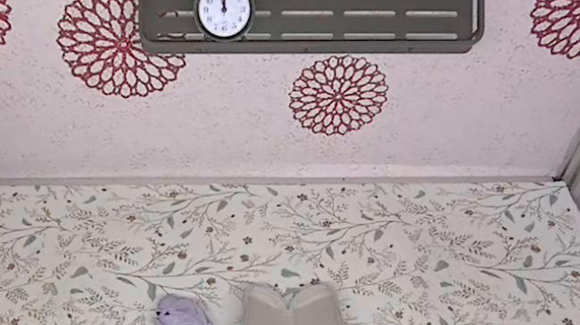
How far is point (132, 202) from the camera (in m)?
1.214
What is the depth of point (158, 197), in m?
1.227
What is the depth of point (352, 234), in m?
1.167
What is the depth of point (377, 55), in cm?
109.5
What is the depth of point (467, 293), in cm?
108.8
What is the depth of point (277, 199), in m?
1.226
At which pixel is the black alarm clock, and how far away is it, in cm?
(225, 8), 91.8 cm
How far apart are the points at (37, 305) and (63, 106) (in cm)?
35.0
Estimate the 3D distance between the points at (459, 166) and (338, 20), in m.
0.460
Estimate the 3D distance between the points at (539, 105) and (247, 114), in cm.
51.2
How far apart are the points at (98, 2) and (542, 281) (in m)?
0.840
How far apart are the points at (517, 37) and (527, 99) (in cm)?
13.3
